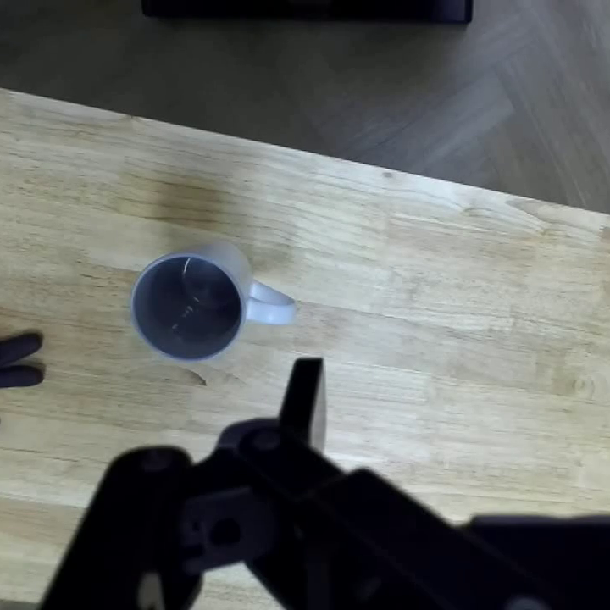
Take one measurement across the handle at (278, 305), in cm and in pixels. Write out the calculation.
Actual size ≈ 3.7 cm
Opposite edges: (249, 300), (295, 308)
Size in the image = sqrt((295 - 249)^2 + (308 - 300)^2) = 47 px
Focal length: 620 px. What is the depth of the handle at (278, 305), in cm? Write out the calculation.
Distance = focal length * actual size / size in the image = 620 * 3.7 / 47 = 48.8 cm
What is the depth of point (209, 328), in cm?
52.7
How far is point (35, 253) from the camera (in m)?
0.57
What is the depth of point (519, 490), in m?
0.67
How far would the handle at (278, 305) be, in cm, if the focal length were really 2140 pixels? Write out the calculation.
Distance = focal length * actual size / size in the image = 2140 * 3.7 / 47 = 168.5 cm
